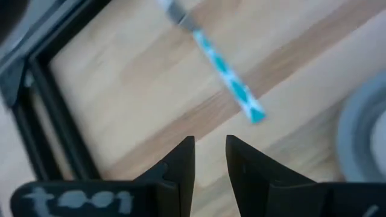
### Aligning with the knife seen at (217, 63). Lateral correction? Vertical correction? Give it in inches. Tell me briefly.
The offset is 0.6 inches right and 1.2 inches up.

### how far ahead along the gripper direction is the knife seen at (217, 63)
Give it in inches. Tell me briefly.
4.7 inches in the pointing direction.

